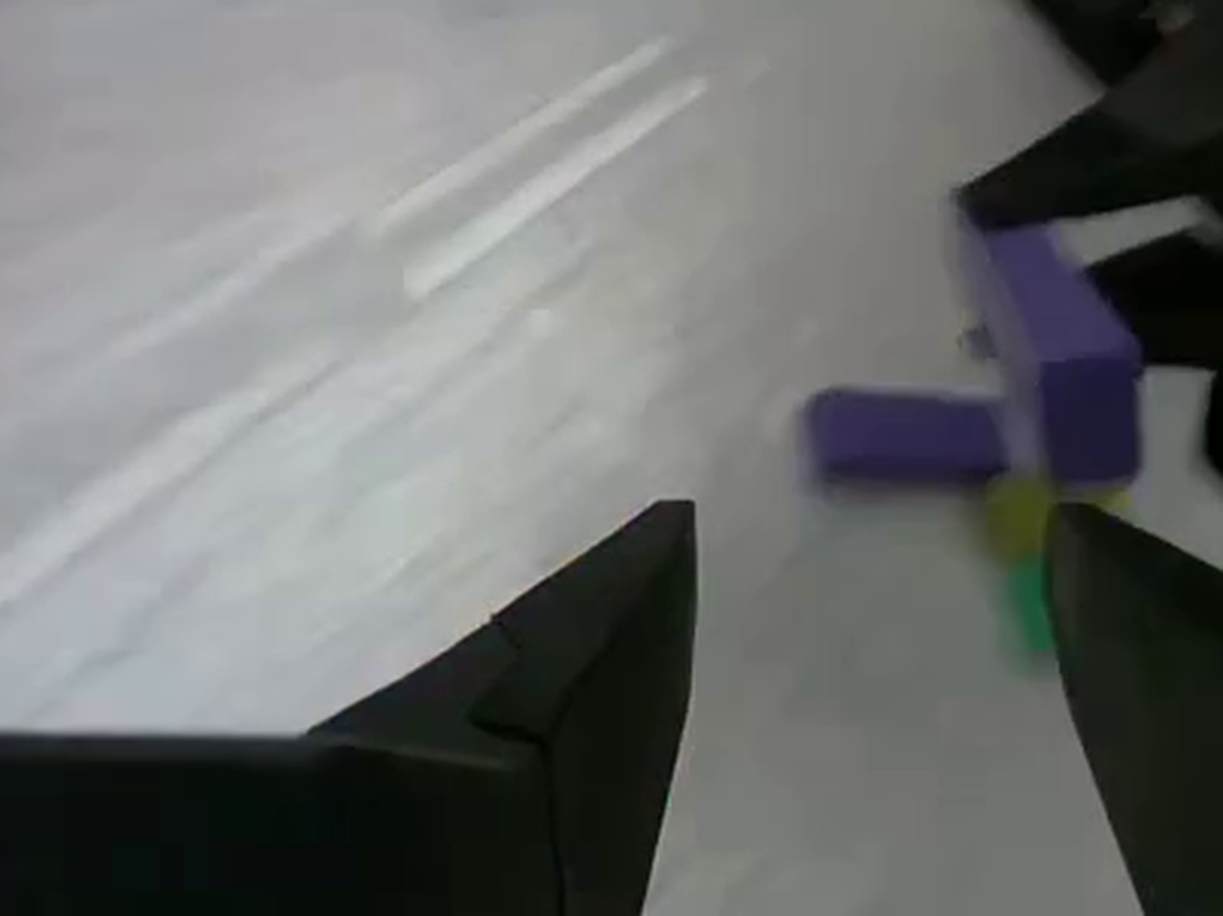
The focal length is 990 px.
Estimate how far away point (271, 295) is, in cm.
25.0
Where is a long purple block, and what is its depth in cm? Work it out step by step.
Position in the image: (887, 435)
Endpoints: (804, 432), (998, 441)
Size in pixels = √((998 − 804)² + (441 − 432)²) = 194 px
Physical size ≈ 6.6 cm
Distance = focal length × physical size ÷ size in pixels = 990 × 6.6 ÷ 194 = 33.7 cm
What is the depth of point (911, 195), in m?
0.40
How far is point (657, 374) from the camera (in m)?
0.30
